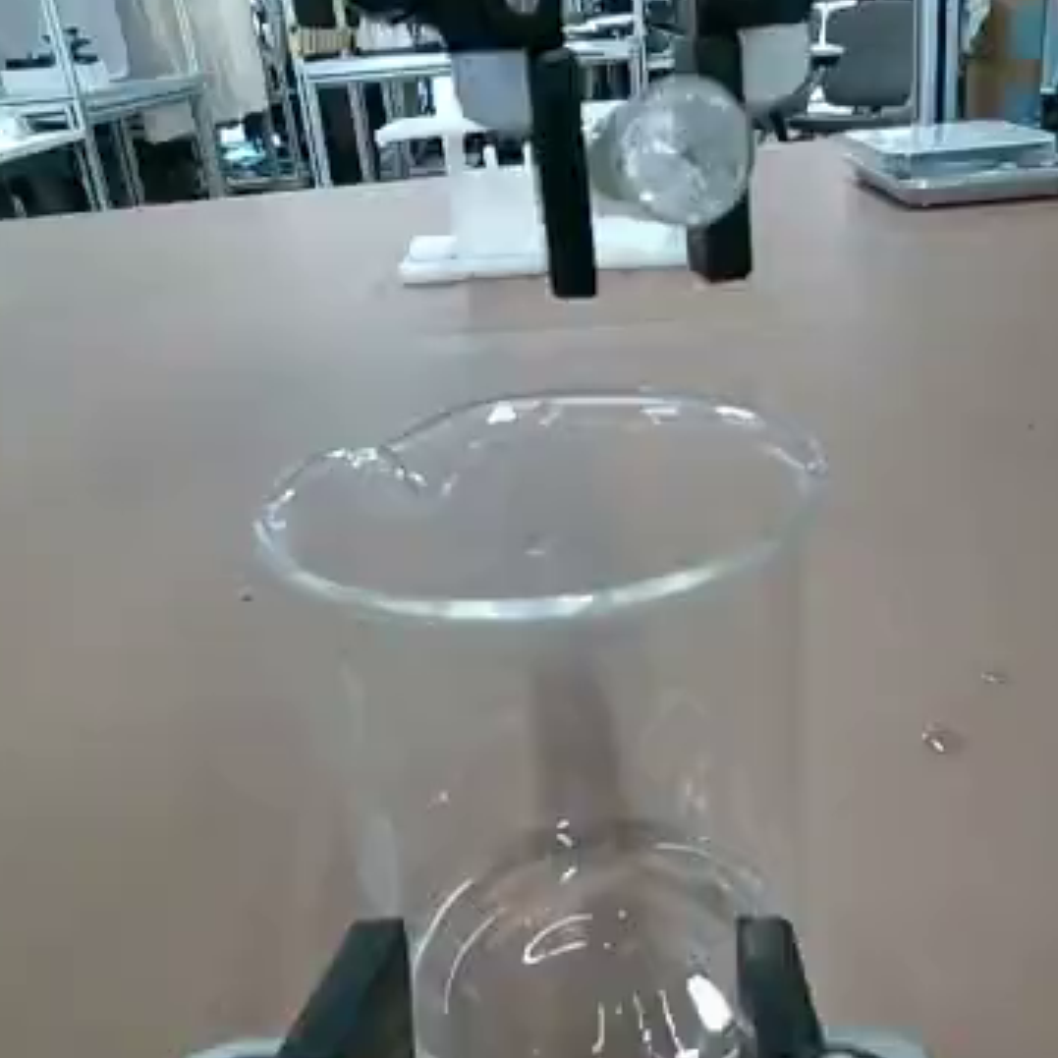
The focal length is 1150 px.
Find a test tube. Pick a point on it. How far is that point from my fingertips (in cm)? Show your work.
Where the fingertips would meet: at (580, 959), depth: about 15.6 cm
Test tube: at (673, 148), depth: about 24.0 cm
Ahead = object depth - fingertip depth = 24.0 - 15.6 = 8.4 cm
Right of the fingertips: about 1.5 cm
Down from the fingertips: about -14.1 cm
Total distance = sqrt(ahead^2 + right^2 + down^2) = sqrt(8.4^2 + 1.5^2 + (-14.1)^2) = 16.5 cm
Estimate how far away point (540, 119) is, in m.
0.244
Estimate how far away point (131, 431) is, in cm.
51.6
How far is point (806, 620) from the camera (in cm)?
31.4
